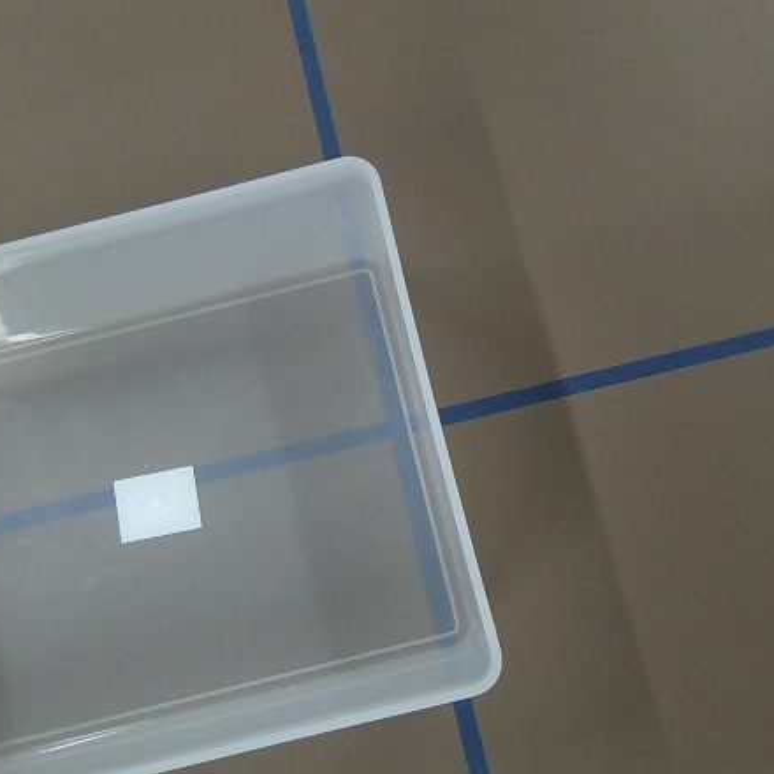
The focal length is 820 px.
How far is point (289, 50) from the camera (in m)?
0.49
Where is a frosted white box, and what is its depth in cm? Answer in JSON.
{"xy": [220, 338], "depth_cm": 46.6}
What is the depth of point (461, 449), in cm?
45.0
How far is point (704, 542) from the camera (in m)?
0.44
